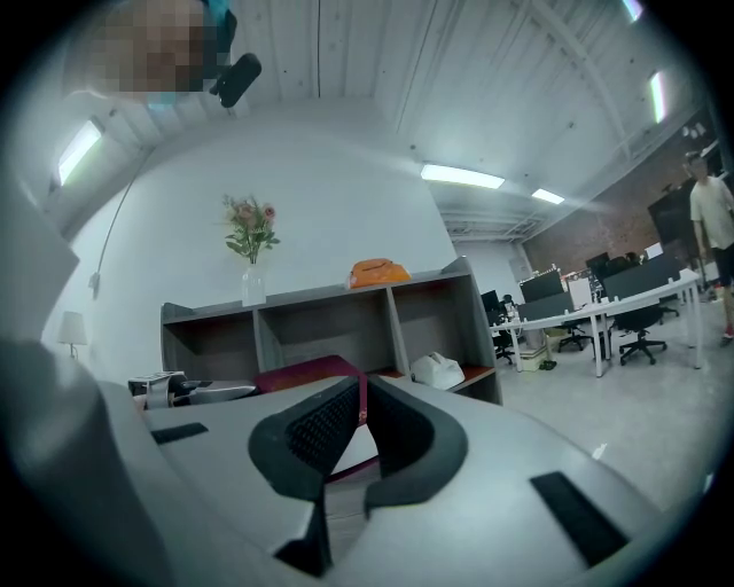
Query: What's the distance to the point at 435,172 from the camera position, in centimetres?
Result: About 151.7 cm.
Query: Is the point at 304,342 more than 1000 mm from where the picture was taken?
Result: No.
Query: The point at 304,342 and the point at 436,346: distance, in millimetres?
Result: About 400 mm.
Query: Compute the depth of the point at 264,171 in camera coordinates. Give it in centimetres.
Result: About 63.3 cm.
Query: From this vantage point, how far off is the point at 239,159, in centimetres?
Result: About 64.4 cm.
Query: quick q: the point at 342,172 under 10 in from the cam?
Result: No.
